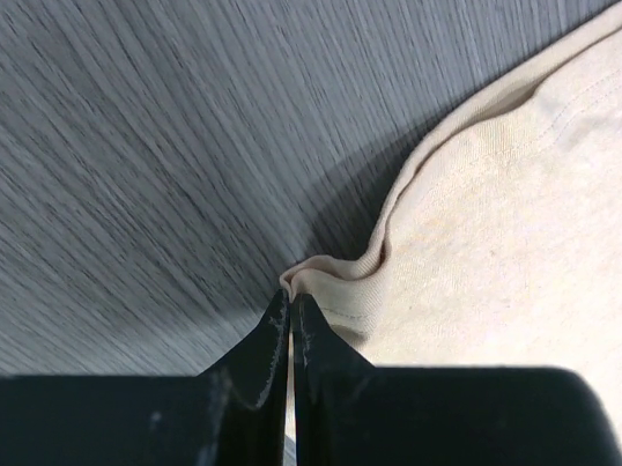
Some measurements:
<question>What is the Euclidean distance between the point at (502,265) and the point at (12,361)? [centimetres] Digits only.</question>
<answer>17.6</answer>
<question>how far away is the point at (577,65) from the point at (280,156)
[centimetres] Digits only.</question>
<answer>11.2</answer>
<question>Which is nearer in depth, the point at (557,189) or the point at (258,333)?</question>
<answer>point at (258,333)</answer>
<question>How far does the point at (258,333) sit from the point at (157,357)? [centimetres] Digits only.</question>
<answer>5.3</answer>
